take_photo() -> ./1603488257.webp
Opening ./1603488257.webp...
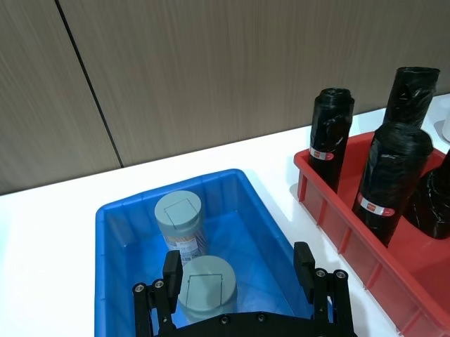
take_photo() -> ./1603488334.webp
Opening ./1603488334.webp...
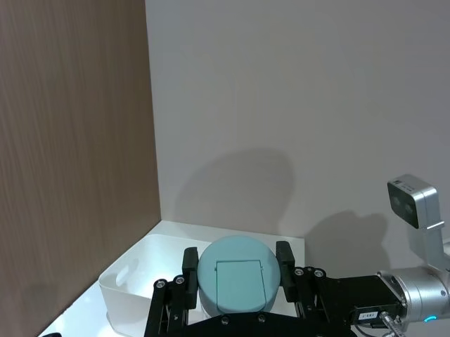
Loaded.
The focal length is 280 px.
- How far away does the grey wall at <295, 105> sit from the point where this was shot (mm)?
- Somewhere near 753 millimetres.
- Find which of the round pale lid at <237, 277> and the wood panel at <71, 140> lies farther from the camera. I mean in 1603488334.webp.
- That would be the wood panel.
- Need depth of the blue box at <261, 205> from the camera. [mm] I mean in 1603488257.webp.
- Approximately 293 millimetres.
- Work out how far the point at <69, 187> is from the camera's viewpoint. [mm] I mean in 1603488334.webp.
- About 576 millimetres from the camera.
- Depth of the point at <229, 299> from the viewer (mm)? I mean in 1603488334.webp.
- The point at <229, 299> sits about 155 millimetres away.
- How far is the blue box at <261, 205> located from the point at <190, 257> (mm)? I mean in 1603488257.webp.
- They're about 94 millimetres apart.
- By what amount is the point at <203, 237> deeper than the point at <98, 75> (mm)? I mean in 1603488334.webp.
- 247 millimetres.
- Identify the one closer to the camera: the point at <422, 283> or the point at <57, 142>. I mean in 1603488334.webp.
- It looks like the point at <422, 283> is nearer.
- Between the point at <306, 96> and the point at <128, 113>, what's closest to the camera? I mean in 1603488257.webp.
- Closer: the point at <128, 113>
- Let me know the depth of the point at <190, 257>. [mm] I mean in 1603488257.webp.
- The camera is 294 millimetres from the point at <190, 257>.
